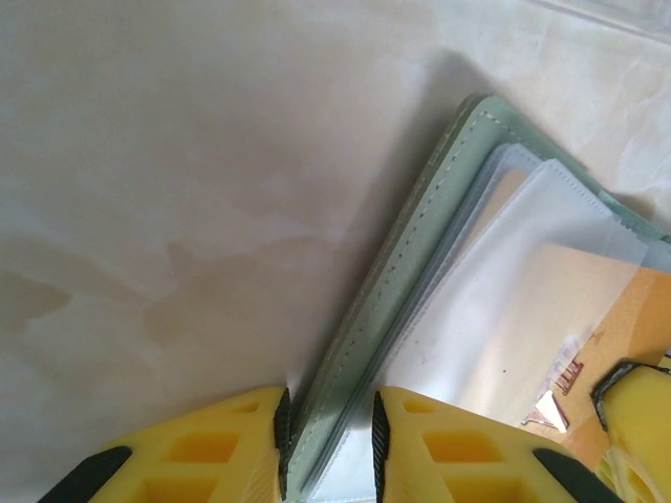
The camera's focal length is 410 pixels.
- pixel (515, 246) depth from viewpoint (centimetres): 9
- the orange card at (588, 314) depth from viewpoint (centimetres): 11
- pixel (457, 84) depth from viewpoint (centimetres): 8
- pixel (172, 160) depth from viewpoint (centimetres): 6
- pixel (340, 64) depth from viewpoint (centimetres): 7
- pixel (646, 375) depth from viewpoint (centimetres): 11
